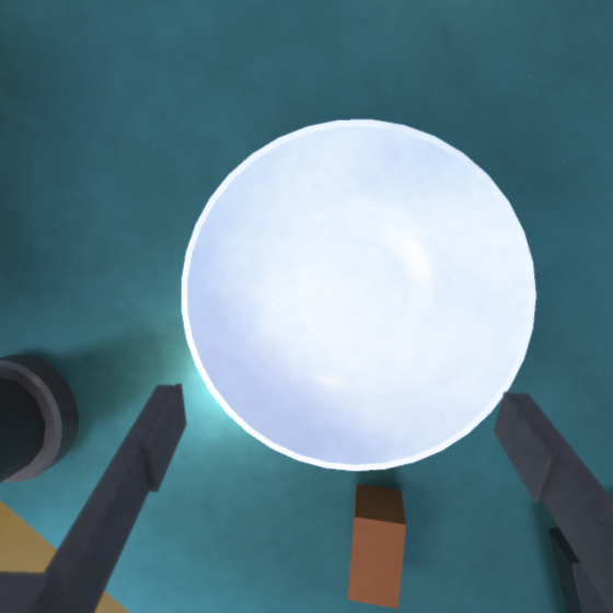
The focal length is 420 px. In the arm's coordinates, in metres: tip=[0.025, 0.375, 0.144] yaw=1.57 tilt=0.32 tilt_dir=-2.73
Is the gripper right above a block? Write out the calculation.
Block: pixel (377, 546)
Going straight down, the gripper lands at: (354, 330)
Gap right in the picture ~ 0.018 m
Gap up in the picture ~ -0.122 m
Picture right, in the arm's axes = (cos(yaw), sin(yaw)) = (cos(1.57), sin(1.57)) = (0.001, 1.000)
Picture up, in the arm's axes = (-sin(yaw), cos(yaw)) = (-1.000, 0.001)
Move = gap right * picture right + gap up * picture up = 0.018 * (0.001, 1.000) + (-0.122) * (-1.000, 0.001) = (0.122, 0.018) m
New position = tip + move = (0.025, 0.375) + (0.122, 0.018) = (0.147, 0.393) m
Length of the move = sqrt(0.122**2 + 0.018**2) = 0.123 m
Lined up (within 0.02 m)? 0.123 >= 0.02, so no
